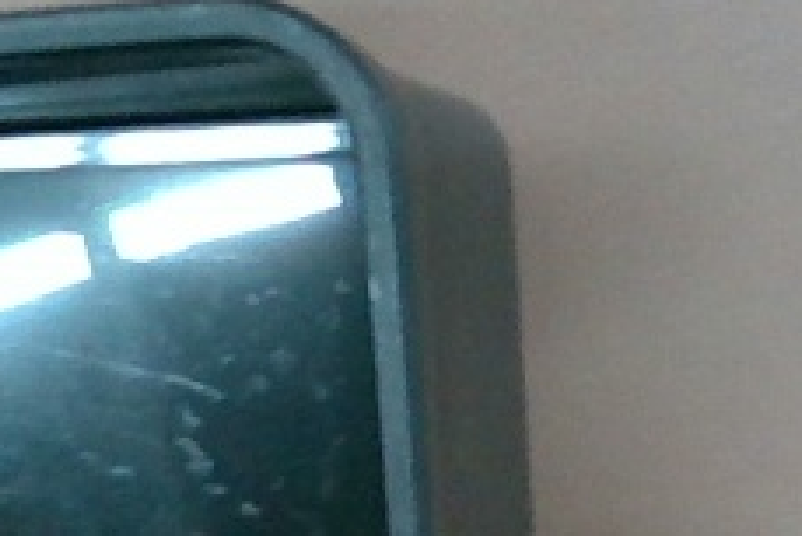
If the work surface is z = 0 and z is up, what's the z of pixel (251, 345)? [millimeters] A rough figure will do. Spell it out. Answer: forty-five millimetres
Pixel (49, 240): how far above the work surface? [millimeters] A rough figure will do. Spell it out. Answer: forty-four millimetres
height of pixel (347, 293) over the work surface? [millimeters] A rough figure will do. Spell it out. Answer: forty-five millimetres
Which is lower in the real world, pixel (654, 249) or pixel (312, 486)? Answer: pixel (654, 249)
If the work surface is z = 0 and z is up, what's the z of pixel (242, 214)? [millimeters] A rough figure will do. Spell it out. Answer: forty-five millimetres
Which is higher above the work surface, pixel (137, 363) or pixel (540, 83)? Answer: pixel (137, 363)
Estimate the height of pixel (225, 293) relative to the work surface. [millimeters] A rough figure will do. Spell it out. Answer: forty-five millimetres
